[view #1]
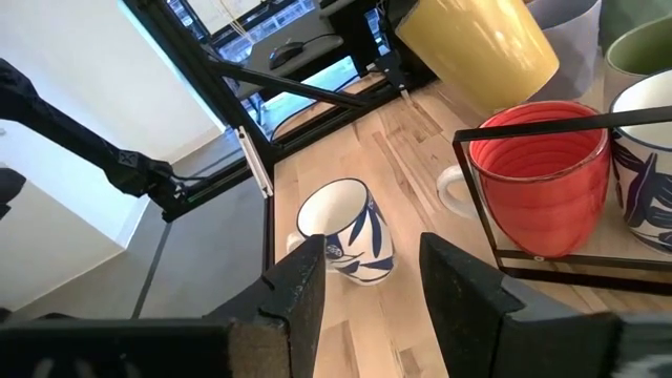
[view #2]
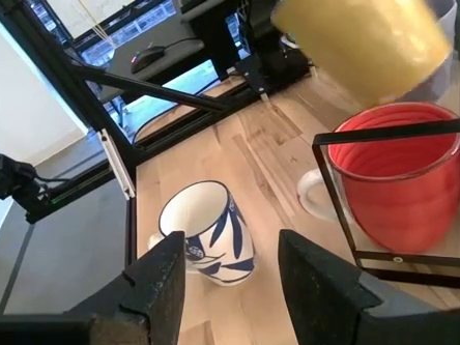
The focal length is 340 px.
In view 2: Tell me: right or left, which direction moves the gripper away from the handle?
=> left
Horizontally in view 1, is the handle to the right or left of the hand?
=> right
